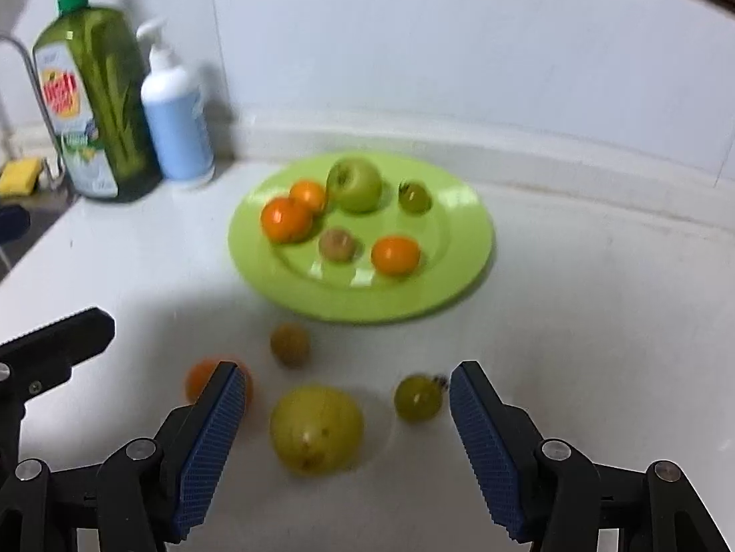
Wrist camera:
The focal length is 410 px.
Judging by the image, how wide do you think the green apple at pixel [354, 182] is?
Best guess: 4.8 cm.
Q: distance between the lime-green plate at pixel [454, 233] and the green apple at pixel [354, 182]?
approx 9.5 cm
